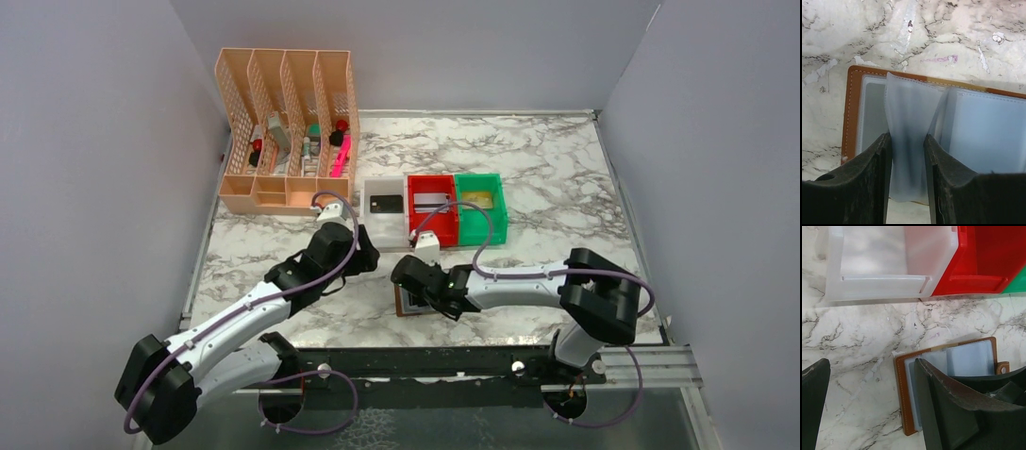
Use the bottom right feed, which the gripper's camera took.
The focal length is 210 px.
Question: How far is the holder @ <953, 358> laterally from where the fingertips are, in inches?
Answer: 4.1 inches right

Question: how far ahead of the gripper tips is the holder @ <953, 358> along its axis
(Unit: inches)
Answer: 3.1 inches

